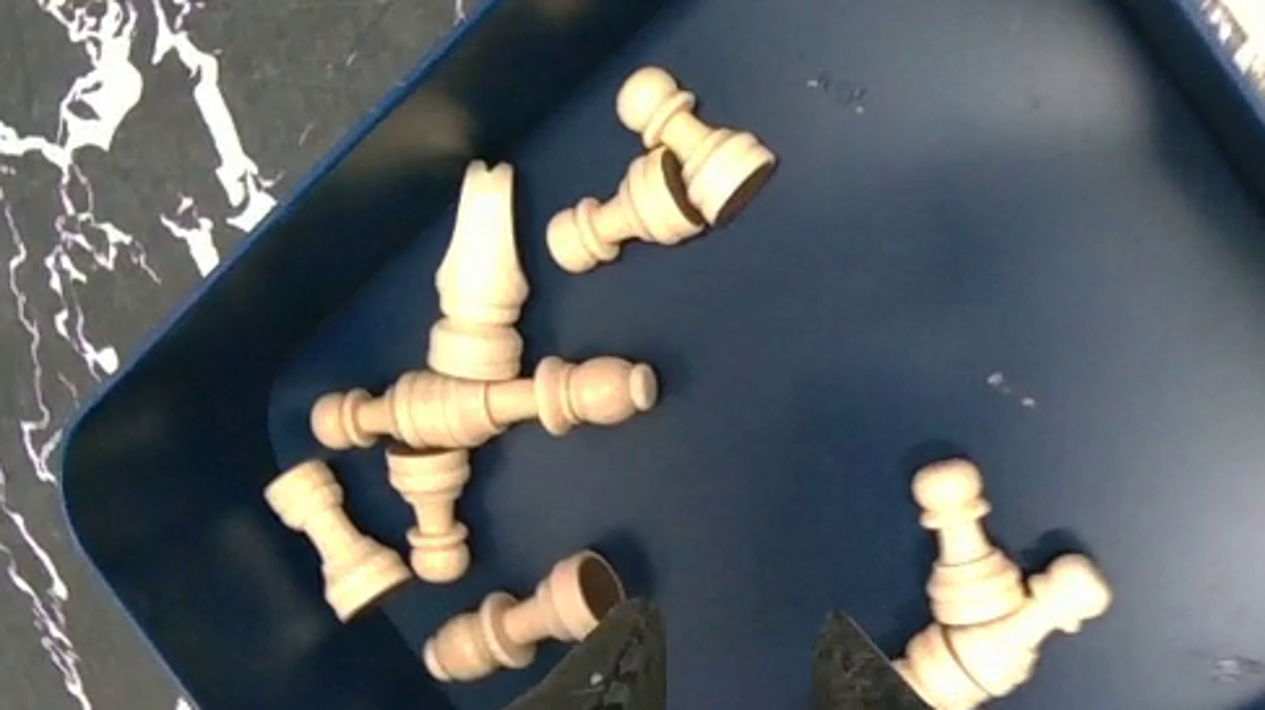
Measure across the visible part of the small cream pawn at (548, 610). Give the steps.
Real size ≈ 4.4 cm
Opposite edges: (427, 669), (617, 577)
Apparent size = √((617 - 427)² + (669 - 577)²) = 211 px
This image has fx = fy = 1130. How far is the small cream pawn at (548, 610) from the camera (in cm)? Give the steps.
Distance = focal length · real size / apparent size = 1130 · 4.4 / 211 = 23.6 cm
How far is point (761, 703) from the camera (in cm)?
22.4
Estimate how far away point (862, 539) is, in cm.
21.1
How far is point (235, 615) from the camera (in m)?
0.207
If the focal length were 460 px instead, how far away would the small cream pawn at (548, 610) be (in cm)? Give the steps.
Distance = focal length · real size / apparent size = 460 · 4.4 / 211 = 9.6 cm
